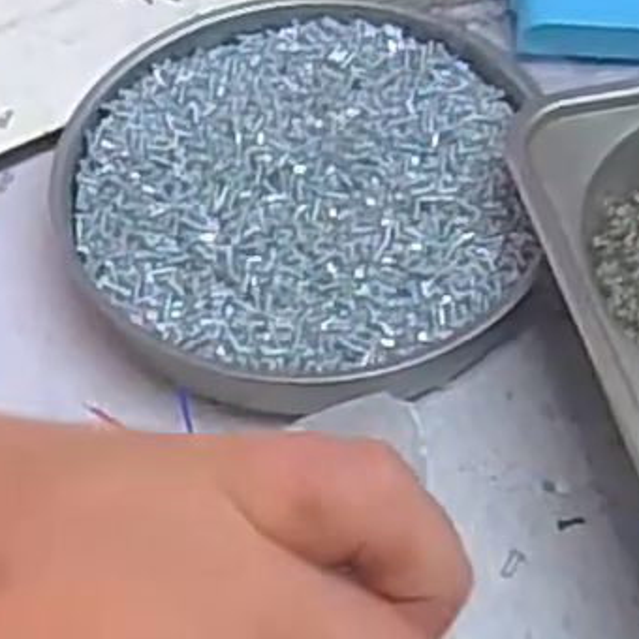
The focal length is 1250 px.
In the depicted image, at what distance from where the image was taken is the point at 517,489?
1.001ft

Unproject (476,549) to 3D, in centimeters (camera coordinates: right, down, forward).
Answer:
(3.7, 5.4, 29.6)

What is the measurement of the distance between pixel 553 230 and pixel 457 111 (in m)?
0.061

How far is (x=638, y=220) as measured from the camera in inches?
12.76

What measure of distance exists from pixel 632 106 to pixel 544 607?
0.435 ft

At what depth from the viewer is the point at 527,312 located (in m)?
0.333

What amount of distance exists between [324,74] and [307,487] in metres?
0.216

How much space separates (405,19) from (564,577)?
17.2cm

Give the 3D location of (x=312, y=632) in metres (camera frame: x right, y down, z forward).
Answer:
(-0.001, 0.039, 0.156)

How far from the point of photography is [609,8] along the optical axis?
373 millimetres

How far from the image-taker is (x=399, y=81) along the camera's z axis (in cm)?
36.1

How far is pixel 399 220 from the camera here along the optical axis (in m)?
0.335

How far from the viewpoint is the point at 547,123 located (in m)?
0.323

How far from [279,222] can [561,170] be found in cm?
7.7

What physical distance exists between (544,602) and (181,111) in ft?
0.557

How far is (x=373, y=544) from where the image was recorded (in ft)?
0.561

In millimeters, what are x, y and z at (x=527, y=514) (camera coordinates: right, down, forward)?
(50, 46, 302)

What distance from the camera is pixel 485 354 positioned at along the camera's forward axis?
32.8 centimetres
